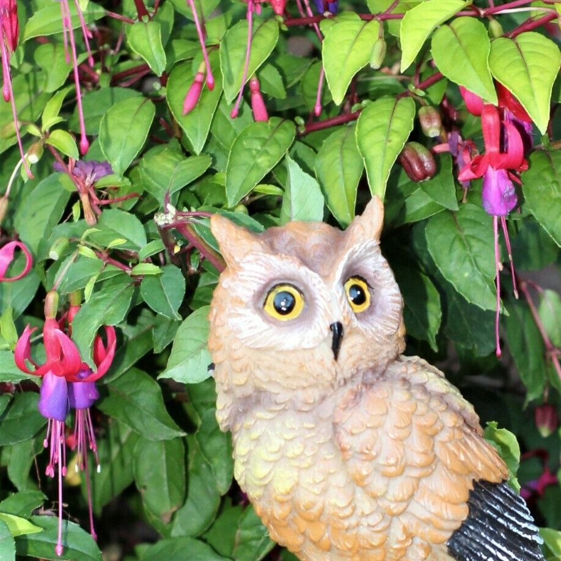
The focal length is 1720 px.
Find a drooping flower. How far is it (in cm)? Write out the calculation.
Position in the image: (65, 391)
Edge pixels: (53, 291), (61, 553)
Size in pixels = sqrt((61 - 53)**2 + (553 - 291)**2) = 262 px
Physical size ~ 6.4 cm
Depth = focal length * physical size / size in pixels = 1720 * 6.4 / 262 = 42.0 cm
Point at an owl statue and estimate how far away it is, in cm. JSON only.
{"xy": [358, 440], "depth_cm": 40.2}
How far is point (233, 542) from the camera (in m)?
0.512
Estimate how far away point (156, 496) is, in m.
0.494
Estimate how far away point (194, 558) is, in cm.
49.3
